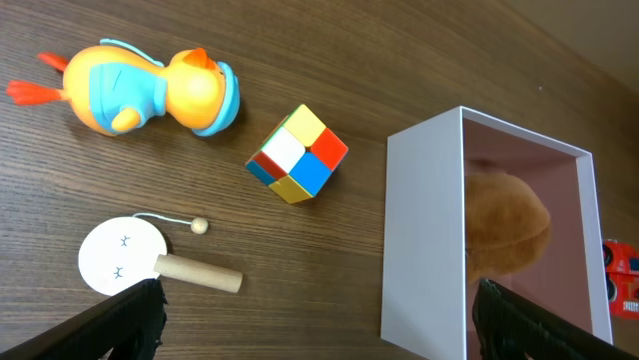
Turn the photo upside down with a half-turn. Is the colourful puzzle cube seen at (x=298, y=158) then to the right or left of the wooden handle?
left

Say someone nudges the wooden handle straight away from the middle of the picture. Would it slide left or right?
left

If this photo were flipped upside down, would the colourful puzzle cube seen at (x=298, y=158) appear above the wooden handle?
no

If y grows downward from the top of the photo, does the colourful puzzle cube seen at (x=298, y=158) have a smaller y than the wooden handle?
yes

